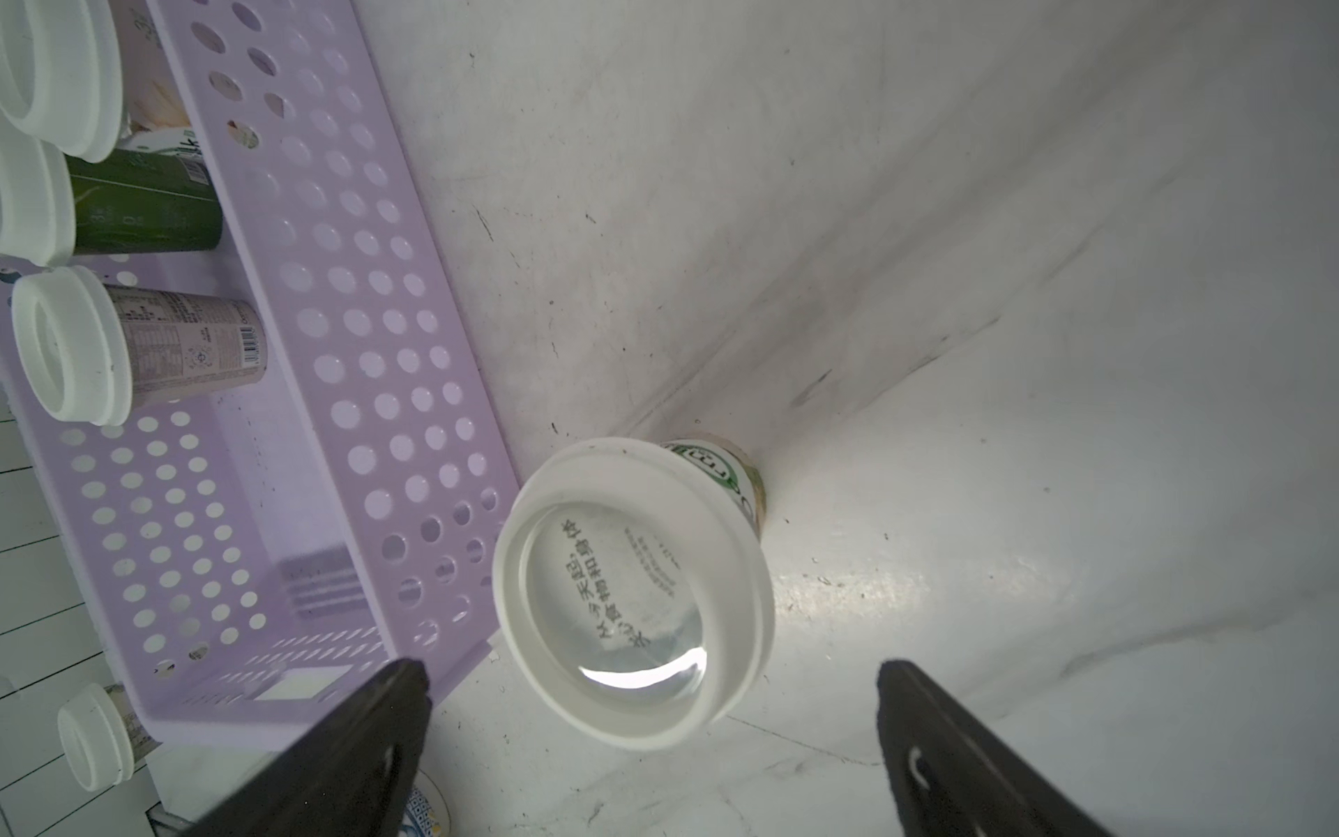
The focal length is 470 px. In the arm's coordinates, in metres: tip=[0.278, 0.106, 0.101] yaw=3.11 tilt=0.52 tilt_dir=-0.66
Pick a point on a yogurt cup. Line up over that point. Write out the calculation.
Yogurt cup: pixel (632, 590)
Spot straight below the gripper: (686, 633)
Gap right in the image ≈ -0.014 m
Gap up in the image ≈ 0.007 m
Image right, in the arm's axes = (cos(yaw), sin(yaw)) = (cos(3.11), sin(3.11)) = (-1.000, 0.032)
Image up, in the arm's axes = (-sin(yaw), cos(yaw)) = (-0.032, -1.000)
Move = gap right × image right + gap up × image up = -0.014 × (-1.000, 0.032) + 0.007 × (-0.032, -1.000) = (0.014, -0.007) m
Target = tip + move = (0.278, 0.106) + (0.014, -0.007) = (0.292, 0.099) m
Distance to move = √(0.014² + (-0.007)²) = 0.016 m
Lined up before moving (within 0.02 m)? 0.016 < 0.02, so yes
